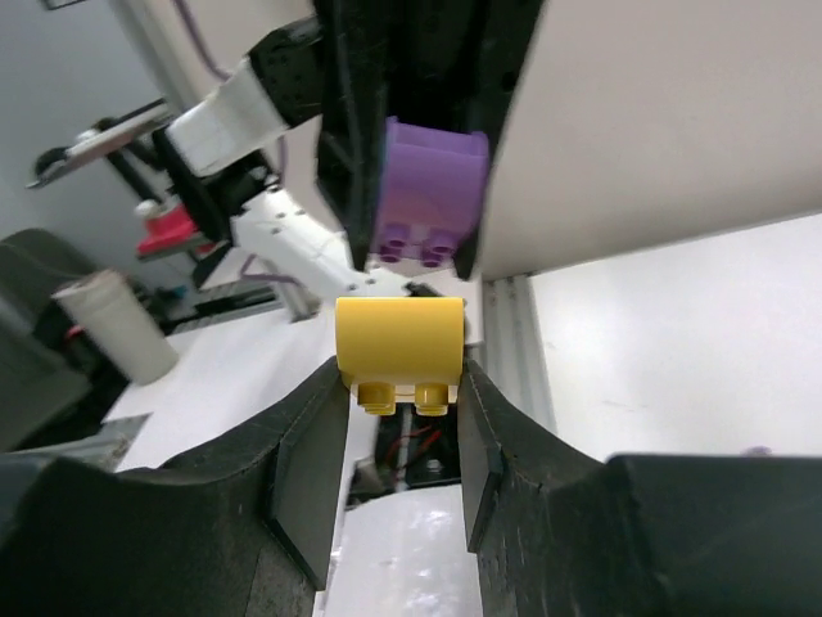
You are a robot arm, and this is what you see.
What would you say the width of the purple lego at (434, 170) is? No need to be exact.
roughly 3 centimetres
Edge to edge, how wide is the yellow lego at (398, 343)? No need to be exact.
roughly 3 centimetres
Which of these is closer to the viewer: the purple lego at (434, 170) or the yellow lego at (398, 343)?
the yellow lego
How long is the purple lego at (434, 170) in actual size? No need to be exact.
roughly 5 centimetres
